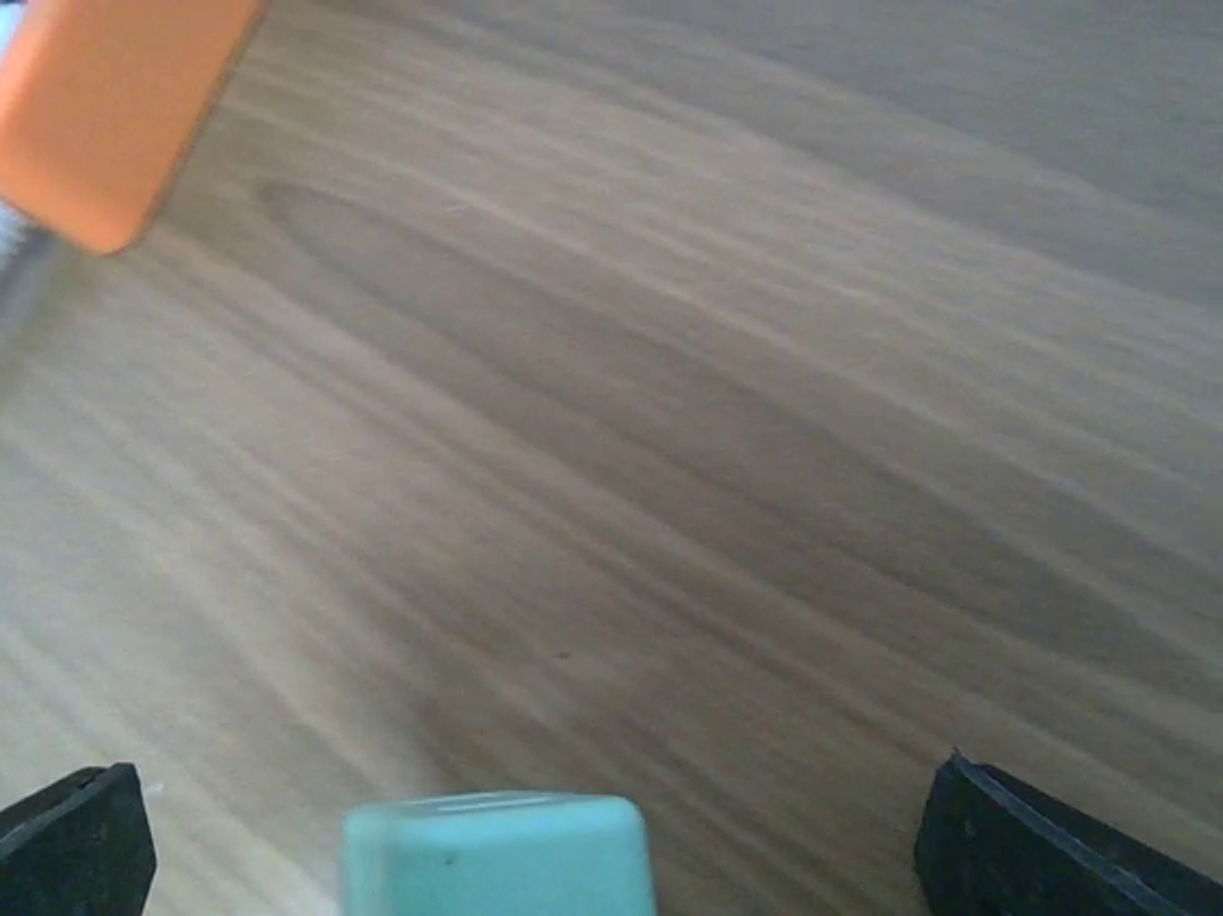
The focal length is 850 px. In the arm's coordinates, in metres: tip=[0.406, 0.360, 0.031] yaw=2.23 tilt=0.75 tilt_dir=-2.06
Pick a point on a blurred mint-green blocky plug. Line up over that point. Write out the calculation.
Blurred mint-green blocky plug: pixel (498, 910)
Going straight down, the gripper lands at: (538, 814)
Offset right in the image ≈ 0.004 m
Offset up in the image ≈ -0.005 m
Image right, in the arm's axes = (cos(yaw), sin(yaw)) = (cos(2.23), sin(2.23)) = (-0.612, 0.790)
Image up, in the arm's axes = (-sin(yaw), cos(yaw)) = (-0.790, -0.612)
Move = offset right × image right + offset up × image up = 0.004 × (-0.612, 0.790) + (-0.005) × (-0.790, -0.612) = (0.002, 0.006) m
New position = tip + move = (0.406, 0.360) + (0.002, 0.006) = (0.408, 0.366) m
Length of the move = √(0.002² + 0.006²) = 0.006 m
Lined up before the move (within 0.02 m)? 0.006 < 0.02, so yes
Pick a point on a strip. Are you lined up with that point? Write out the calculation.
Strip: pixel (44, 87)
Going straight down, the gripper lands at: (538, 814)
Offset right in the image ≈ -0.079 m
Offset up in the image ≈ 0.110 m
Image right, in the arm's axes = (cos(yaw), sin(yaw)) = (cos(2.23), sin(2.23)) = (-0.612, 0.790)
Image up, in the arm's axes = (-sin(yaw), cos(yaw)) = (-0.790, -0.612)
Move = offset right × image right + offset up × image up = -0.079 × (-0.612, 0.790) + 0.110 × (-0.790, -0.612) = (-0.039, -0.130) m
New position = tip + move = (0.406, 0.360) + (-0.039, -0.130) = (0.367, 0.230) m
Length of the move = √((-0.039)² + (-0.130)²) = 0.136 m
Lined up (within 0.02 m)? 0.136 ≥ 0.02, so no
